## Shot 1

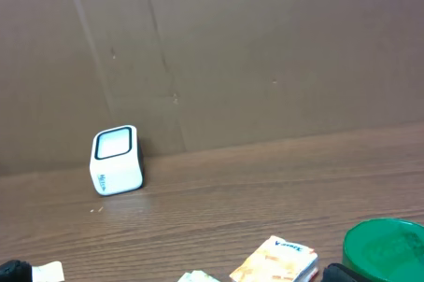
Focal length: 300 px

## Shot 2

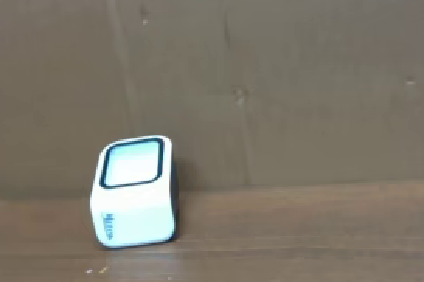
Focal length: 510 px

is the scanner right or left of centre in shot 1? Left.
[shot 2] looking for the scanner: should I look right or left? Left.
